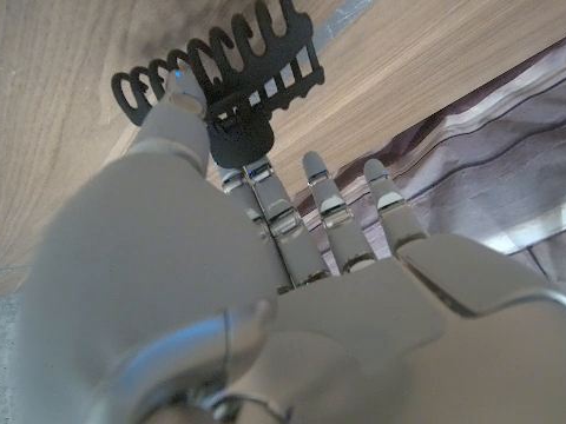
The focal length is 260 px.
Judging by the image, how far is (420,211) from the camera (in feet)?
1.290

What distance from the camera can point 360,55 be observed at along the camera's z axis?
236 mm

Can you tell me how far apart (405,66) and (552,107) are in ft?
0.736

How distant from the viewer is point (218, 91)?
14.2 centimetres

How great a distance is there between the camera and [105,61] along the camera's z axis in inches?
7.19

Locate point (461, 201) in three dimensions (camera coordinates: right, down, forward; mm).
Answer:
(250, -13, 352)

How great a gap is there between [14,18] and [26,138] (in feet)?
0.351

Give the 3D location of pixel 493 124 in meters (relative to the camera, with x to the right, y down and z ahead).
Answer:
(0.308, -0.117, 0.366)

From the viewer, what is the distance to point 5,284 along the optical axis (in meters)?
0.551

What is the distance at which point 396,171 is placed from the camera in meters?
0.418

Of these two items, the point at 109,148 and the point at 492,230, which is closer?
the point at 109,148

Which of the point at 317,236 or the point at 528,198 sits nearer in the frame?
the point at 528,198

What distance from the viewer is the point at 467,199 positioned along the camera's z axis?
0.349 m

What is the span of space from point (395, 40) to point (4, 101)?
296 millimetres

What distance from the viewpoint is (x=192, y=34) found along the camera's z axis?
0.586 feet

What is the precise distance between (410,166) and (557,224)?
18.9cm

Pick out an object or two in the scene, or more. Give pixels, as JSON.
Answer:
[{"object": "hair clip", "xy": [231, 75]}]
